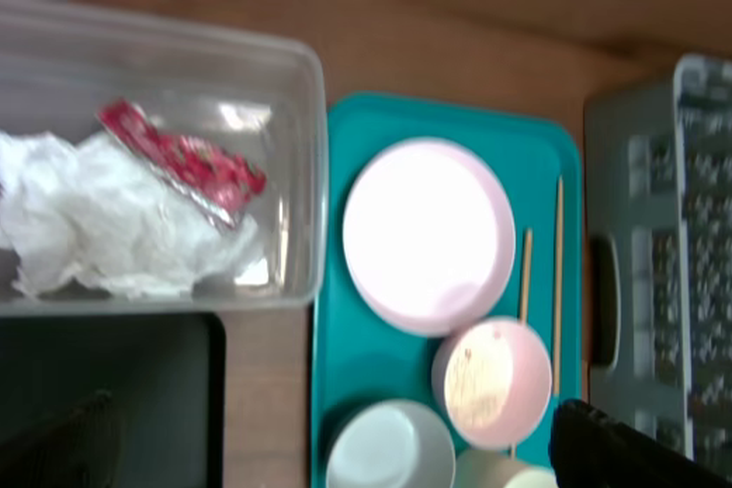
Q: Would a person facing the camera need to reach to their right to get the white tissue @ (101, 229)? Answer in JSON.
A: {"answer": "yes"}
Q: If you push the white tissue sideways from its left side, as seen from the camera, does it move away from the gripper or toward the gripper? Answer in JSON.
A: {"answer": "toward the gripper"}
